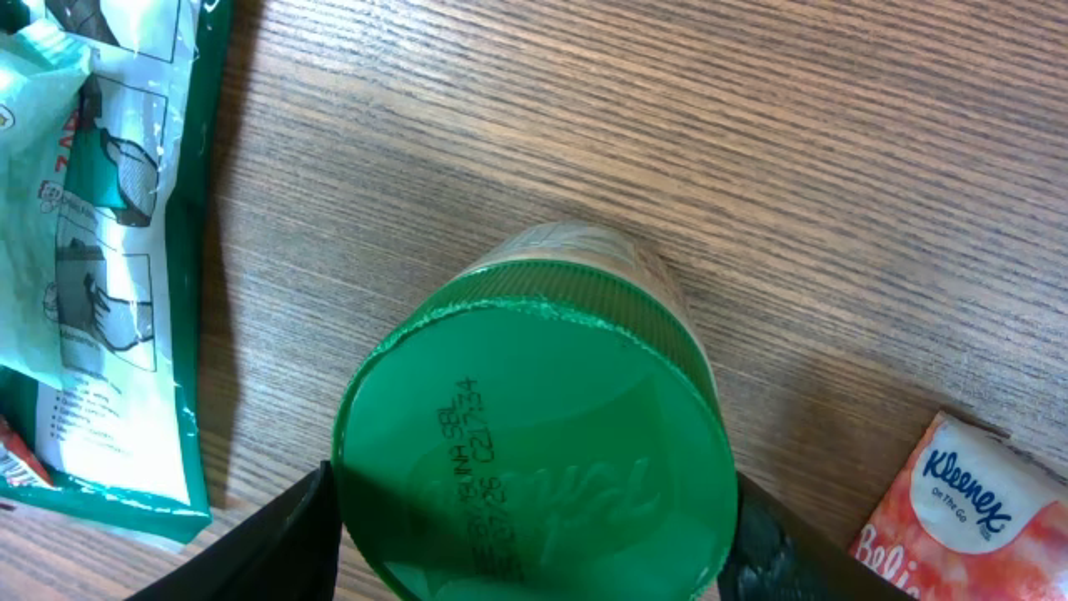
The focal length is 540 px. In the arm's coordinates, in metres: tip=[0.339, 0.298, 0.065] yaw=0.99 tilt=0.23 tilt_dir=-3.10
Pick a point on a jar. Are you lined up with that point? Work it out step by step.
Jar: at (534, 451)
Going straight down, the gripper lands at: (527, 498)
Error right in the image ≈ 0.003 m
Error up in the image ≈ 0.015 m
Image right, in the arm's axes = (cos(yaw), sin(yaw)) = (cos(0.99), sin(0.99)) = (0.549, 0.836)
Image up, in the arm's axes = (-sin(yaw), cos(yaw)) = (-0.836, 0.549)
Move = error right × image right + error up × image up = 0.003 × (0.549, 0.836) + 0.015 × (-0.836, 0.549) = (-0.011, 0.011) m
Goal = tip + move = (0.339, 0.298) + (-0.011, 0.011) = (0.328, 0.309) m
Length of the move = √((-0.011)² + 0.011²) = 0.016 m
Lined up (within 0.02 m)? 0.016 < 0.02, so yes
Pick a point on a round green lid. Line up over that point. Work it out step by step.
Round green lid: at (499, 401)
Going straight down, the gripper lands at: (527, 498)
Error right in the image ≈ -0.002 m
Error up in the image ≈ 0.024 m
Image right, in the arm's axes = (cos(yaw), sin(yaw)) = (cos(0.99), sin(0.99)) = (0.549, 0.836)
Image up, in the arm's axes = (-sin(yaw), cos(yaw)) = (-0.836, 0.549)
Move = error right × image right + error up × image up = -0.002 × (0.549, 0.836) + 0.024 × (-0.836, 0.549) = (-0.021, 0.012) m
Goal = tip + move = (0.339, 0.298) + (-0.021, 0.012) = (0.318, 0.310) m
Length of the move = √((-0.021)² + 0.012²) = 0.024 m
Lined up to begin with (within 0.02 m)? 0.024 ≥ 0.02, so no
